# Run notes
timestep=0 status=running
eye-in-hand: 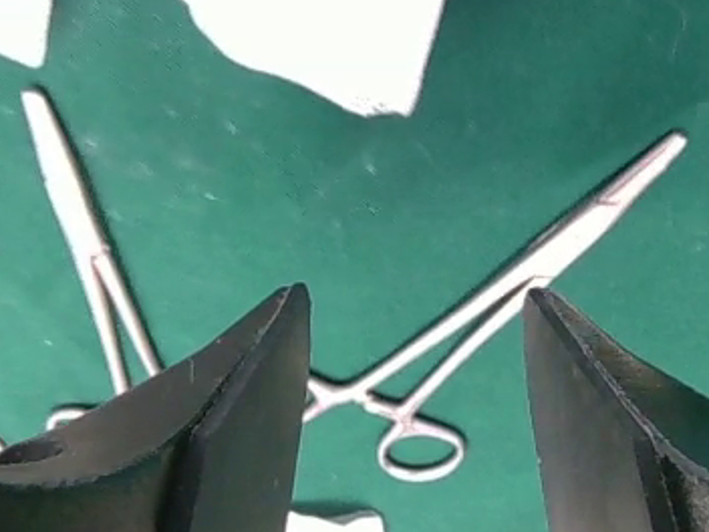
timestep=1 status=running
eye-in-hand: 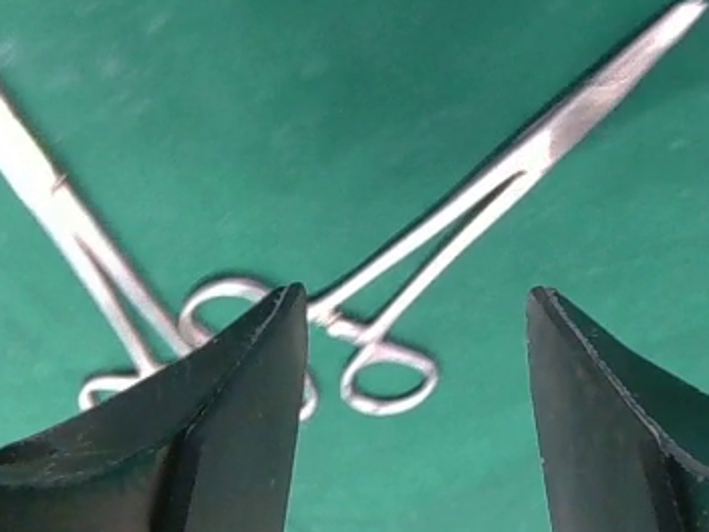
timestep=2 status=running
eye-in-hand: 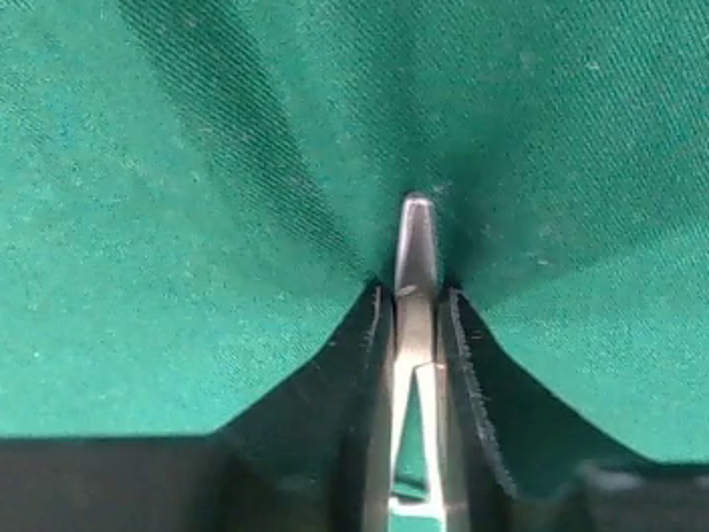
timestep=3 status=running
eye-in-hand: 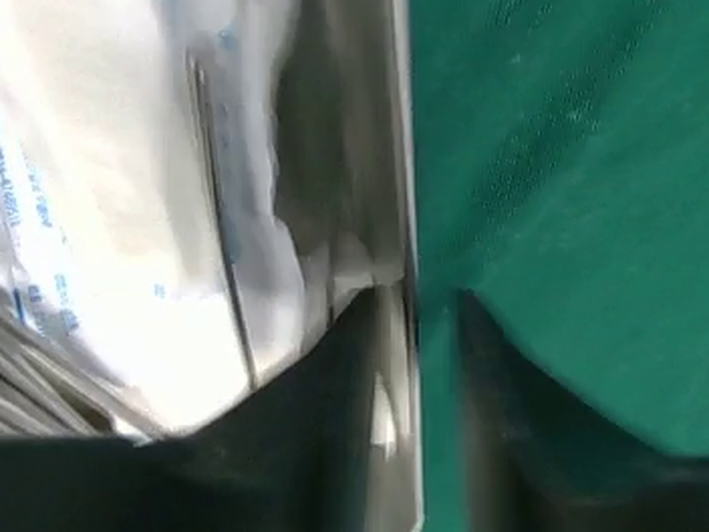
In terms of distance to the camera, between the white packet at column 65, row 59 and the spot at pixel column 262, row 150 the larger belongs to the spot at pixel column 262, row 150.
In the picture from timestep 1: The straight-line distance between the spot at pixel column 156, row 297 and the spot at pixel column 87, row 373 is 4.4 centimeters.
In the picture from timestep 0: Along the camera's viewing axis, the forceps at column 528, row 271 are 17.4 centimeters out.
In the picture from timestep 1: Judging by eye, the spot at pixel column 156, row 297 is 20.2 centimeters from the camera.
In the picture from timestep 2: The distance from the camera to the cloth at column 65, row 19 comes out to 10.4 centimeters.
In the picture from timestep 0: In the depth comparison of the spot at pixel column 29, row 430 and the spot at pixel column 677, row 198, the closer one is the spot at pixel column 677, row 198.
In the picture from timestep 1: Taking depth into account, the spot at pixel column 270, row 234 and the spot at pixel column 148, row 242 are 2.9 centimeters apart.
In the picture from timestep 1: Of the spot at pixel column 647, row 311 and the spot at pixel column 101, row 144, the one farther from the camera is the spot at pixel column 647, row 311.
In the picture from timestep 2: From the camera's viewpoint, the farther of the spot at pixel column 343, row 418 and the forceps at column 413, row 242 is the forceps at column 413, row 242.
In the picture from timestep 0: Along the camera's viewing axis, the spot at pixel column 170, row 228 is 18.5 centimeters out.
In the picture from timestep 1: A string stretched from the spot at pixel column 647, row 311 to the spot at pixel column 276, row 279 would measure 9.0 centimeters.
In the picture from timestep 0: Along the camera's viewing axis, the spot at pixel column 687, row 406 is 8.8 centimeters out.
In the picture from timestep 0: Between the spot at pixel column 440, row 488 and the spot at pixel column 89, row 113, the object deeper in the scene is the spot at pixel column 440, row 488.
